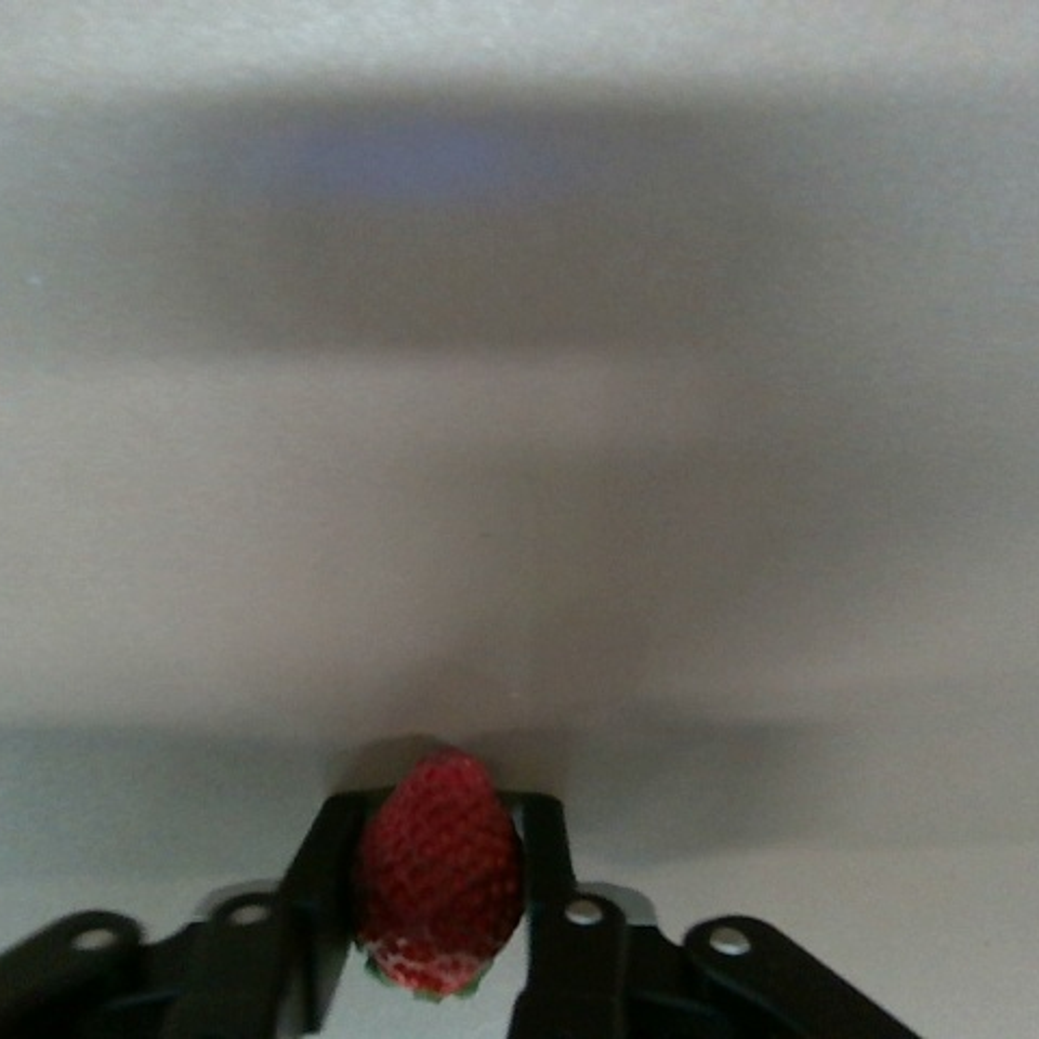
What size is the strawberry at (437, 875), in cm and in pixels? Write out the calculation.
Physical size ~ 3.8 cm
Opposite edges: (431, 755), (444, 995)
Size in the image = sqrt((444 - 431)**2 + (995 - 755)**2) = 240 px
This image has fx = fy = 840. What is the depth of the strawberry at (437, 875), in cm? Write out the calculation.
Depth = focal length * physical size / size in the image = 840 * 3.8 / 240 = 13.3 cm
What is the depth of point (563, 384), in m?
0.116
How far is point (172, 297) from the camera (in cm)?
11.0
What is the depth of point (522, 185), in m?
0.104
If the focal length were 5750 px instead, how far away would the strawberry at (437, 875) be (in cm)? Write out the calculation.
Depth = focal length * physical size / size in the image = 5750 * 3.8 / 240 = 91.0 cm
